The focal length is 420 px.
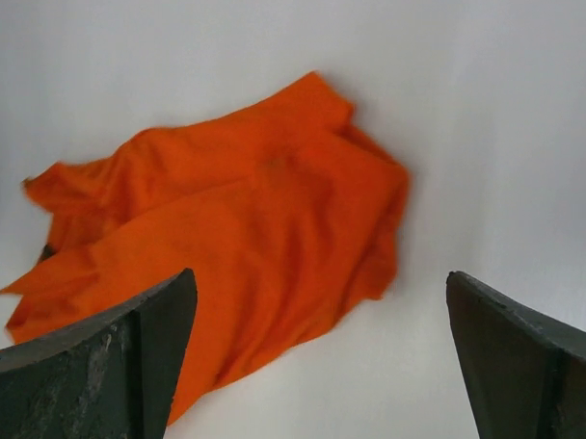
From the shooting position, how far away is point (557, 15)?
0.781ft

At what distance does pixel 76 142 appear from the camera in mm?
404

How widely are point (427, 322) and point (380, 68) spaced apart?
0.174 meters

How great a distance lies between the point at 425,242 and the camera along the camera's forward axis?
0.864ft

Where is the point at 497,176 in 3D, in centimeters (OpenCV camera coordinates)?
(12.7, -2.7, 24.7)

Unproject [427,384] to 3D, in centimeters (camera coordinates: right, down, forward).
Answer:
(8.6, 10.6, 25.8)

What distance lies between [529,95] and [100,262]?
336 millimetres

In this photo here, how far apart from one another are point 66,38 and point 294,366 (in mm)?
373

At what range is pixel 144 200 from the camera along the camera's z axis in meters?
0.338

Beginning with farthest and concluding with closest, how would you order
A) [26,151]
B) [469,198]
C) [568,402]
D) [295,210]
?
[26,151]
[295,210]
[469,198]
[568,402]

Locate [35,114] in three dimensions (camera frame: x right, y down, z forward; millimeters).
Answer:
(-252, -104, 432)

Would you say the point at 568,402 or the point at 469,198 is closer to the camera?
the point at 568,402

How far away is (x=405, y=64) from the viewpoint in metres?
0.277

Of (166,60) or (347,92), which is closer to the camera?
(347,92)

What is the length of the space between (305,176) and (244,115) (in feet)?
0.255

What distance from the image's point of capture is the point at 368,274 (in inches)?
10.46

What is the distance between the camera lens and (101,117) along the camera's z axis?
39.3 cm

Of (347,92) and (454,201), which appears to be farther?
(347,92)

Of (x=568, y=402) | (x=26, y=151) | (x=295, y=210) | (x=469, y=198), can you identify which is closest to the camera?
(x=568, y=402)

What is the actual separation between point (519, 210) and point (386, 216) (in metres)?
0.081

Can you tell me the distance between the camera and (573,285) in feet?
0.741

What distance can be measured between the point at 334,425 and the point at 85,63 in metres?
0.383

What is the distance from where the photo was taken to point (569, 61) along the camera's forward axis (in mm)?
234
